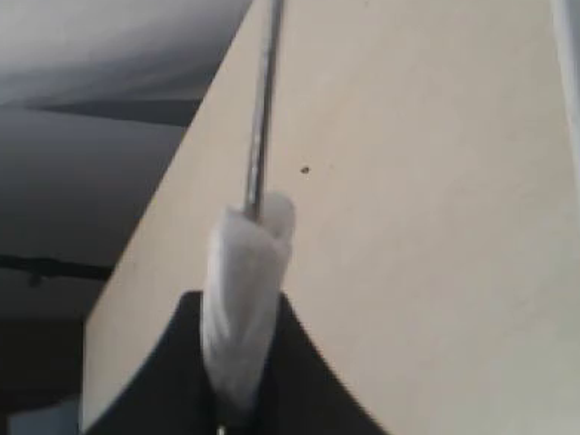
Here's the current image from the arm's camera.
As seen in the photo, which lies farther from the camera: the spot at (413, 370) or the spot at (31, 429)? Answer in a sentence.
Of the spot at (413, 370) and the spot at (31, 429), the more remote from the camera is the spot at (31, 429).
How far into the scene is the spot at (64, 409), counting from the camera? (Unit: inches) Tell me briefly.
The spot at (64, 409) sits 71.0 in from the camera.
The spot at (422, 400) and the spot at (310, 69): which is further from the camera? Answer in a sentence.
Looking at the spot at (422, 400) and the spot at (310, 69), the one further back is the spot at (310, 69).
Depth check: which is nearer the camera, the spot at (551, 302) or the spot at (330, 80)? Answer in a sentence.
From the camera's viewpoint, the closer of the spot at (551, 302) and the spot at (330, 80) is the spot at (551, 302).
